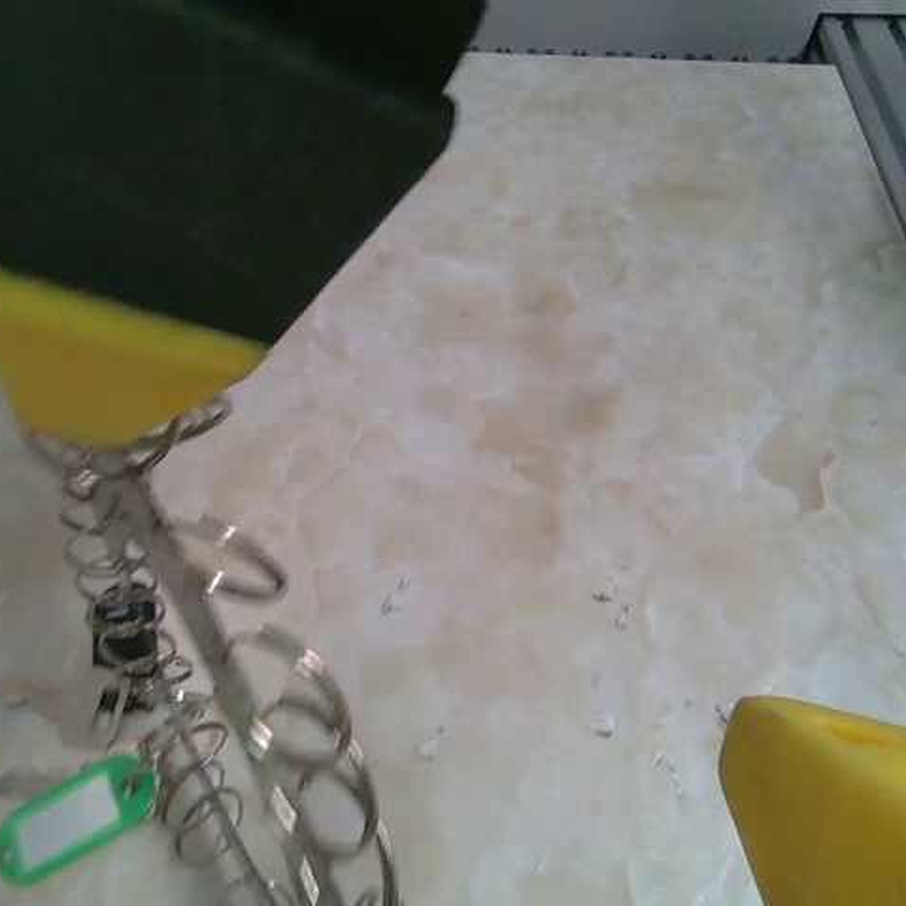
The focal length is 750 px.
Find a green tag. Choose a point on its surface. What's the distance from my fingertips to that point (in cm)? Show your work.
Where the fingertips would meet: pixel (358, 730), depth ≈ 9.4 cm
Green tag: pixel (106, 801), depth ≈ 22.4 cm
Forward = object depth - fingertip depth = 22.4 - 9.4 = 13.0 cm
Right of the fingertips ≈ -7.5 cm
Down from the fingertips ≈ 6.9 cm
Total distance = √(forward² + right² + down²) = √(13.0² + (-7.5)² + 6.9²) = 16.5 cm
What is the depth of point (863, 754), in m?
0.074
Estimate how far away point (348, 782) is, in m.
0.222
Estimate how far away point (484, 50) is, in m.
0.595
